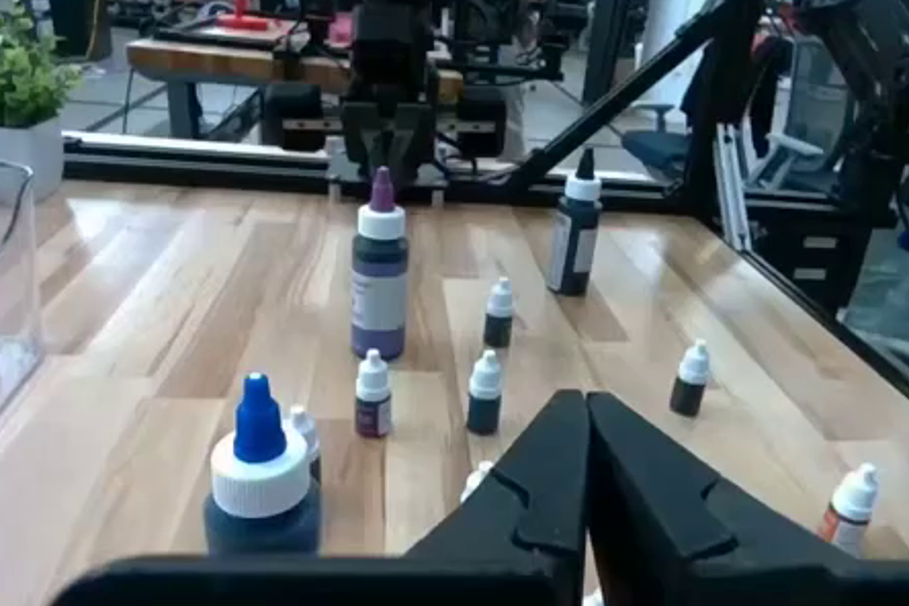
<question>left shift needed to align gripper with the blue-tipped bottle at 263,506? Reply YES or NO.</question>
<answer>YES</answer>
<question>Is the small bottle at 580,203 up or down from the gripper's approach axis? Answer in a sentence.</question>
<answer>In gripper coordinates, the vertical direction toward the small bottle at 580,203 is down.</answer>
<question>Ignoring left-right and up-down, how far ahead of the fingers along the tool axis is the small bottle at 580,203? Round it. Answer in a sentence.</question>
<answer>To be level with the small bottle at 580,203, the gripper must still advance 42 cm.</answer>
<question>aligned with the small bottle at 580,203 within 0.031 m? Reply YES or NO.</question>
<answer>NO</answer>
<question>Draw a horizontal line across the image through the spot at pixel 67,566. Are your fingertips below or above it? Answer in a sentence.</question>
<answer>In the image, the fingertips are above the spot at pixel 67,566.</answer>
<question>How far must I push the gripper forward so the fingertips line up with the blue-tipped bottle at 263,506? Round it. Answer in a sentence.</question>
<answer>The fingertips would draw even with the blue-tipped bottle at 263,506 after a forward move of 6 cm.</answer>
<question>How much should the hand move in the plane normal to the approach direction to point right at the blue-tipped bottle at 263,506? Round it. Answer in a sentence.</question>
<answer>To line the gripper up with the blue-tipped bottle at 263,506 in its own frame, it should move 9 cm left and 6 cm down.</answer>
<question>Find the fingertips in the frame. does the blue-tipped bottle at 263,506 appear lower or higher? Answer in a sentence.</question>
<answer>In the frame, the blue-tipped bottle at 263,506 appears lower than the fingertips.</answer>
